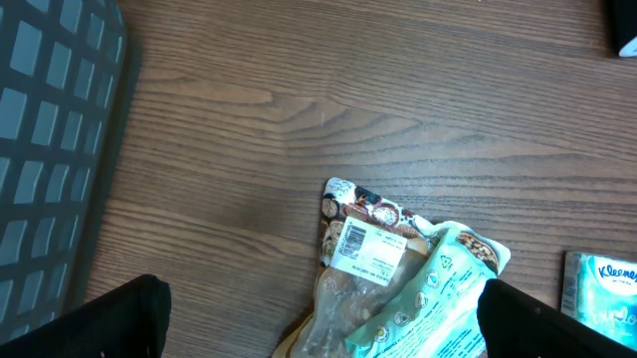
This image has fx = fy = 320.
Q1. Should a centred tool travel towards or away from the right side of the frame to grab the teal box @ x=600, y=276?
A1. Towards.

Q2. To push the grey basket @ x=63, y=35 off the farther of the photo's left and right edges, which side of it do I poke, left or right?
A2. Left.

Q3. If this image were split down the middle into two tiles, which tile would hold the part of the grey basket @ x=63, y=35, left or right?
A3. Left.

